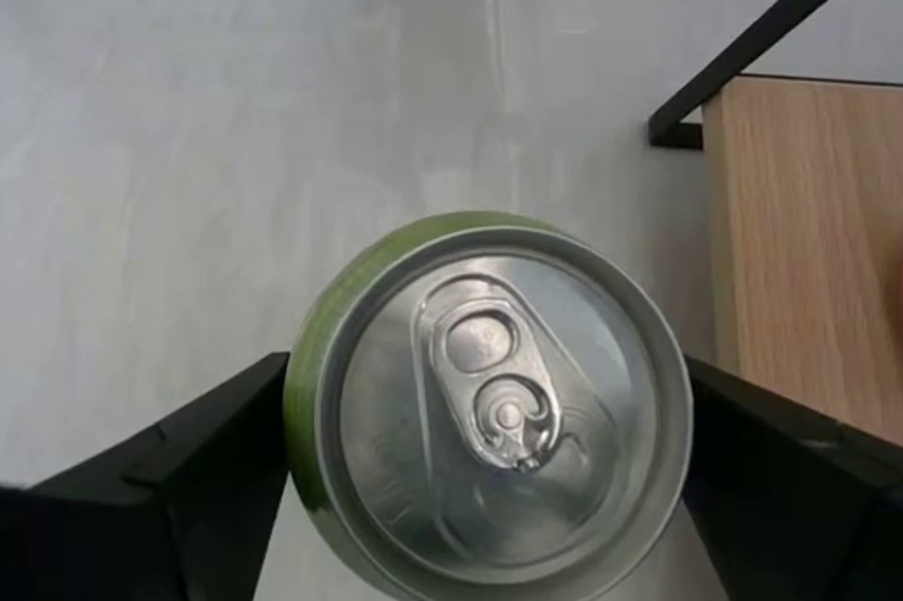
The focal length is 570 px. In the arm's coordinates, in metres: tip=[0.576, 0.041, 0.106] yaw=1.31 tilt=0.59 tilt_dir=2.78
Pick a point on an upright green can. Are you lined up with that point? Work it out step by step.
Upright green can: pixel (489, 406)
Going straight down, the gripper lands at: (481, 394)
Error right in the picture ≈ -0.003 m
Error up in the picture ≈ -0.003 m
Picture right, in the arm's axes = (cos(yaw), sin(yaw)) = (cos(1.31), sin(1.31)) = (0.258, 0.966)
Picture up, in the arm's axes = (-sin(yaw), cos(yaw)) = (-0.966, 0.258)
Move = error right × picture right + error up × picture up = -0.003 × (0.258, 0.966) + (-0.003) × (-0.966, 0.258) = (0.002, -0.004) m
Goal = tip + move = (0.576, 0.041) + (0.002, -0.004) = (0.578, 0.037) m
Length of the move = √(0.002² + (-0.004)²) = 0.004 m
Lined up (within 0.02 m)? 0.004 < 0.02, so yes
